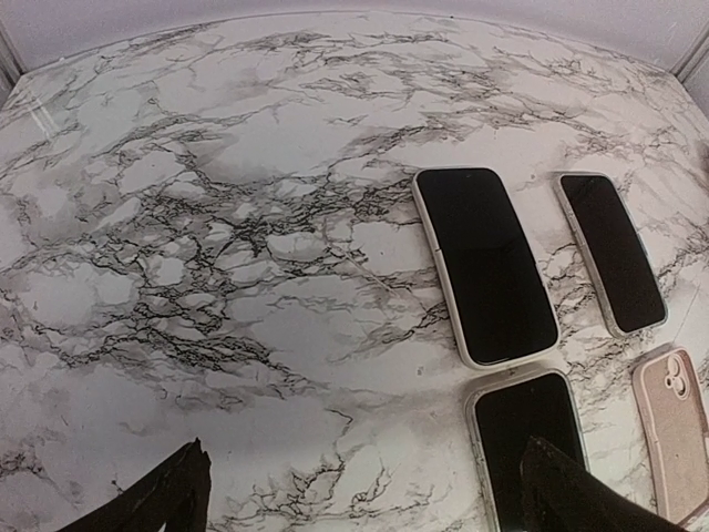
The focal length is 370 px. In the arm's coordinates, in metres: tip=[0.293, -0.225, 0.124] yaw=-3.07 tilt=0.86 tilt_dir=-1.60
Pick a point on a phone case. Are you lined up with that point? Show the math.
Phone case: at (666, 382)
Spot straight below the gripper: (342, 449)
Gap right in the picture ≈ 0.266 m
Gap up in the picture ≈ 0.019 m
Picture right, in the arm's axes = (cos(yaw), sin(yaw)) = (cos(-3.07), sin(-3.07)) = (-0.997, -0.072)
Picture up, in the arm's axes = (-sin(yaw), cos(yaw)) = (0.072, -0.997)
Move = gap right × picture right + gap up × picture up = 0.266 × (-0.997, -0.072) + 0.019 × (0.072, -0.997) = (-0.264, -0.038) m
New position = tip + move = (0.293, -0.225) + (-0.264, -0.038) = (0.029, -0.263) m
Distance to move = √((-0.264)² + (-0.038)²) = 0.267 m
Lined up (within 0.02 m)? 0.267 ≥ 0.02, so no
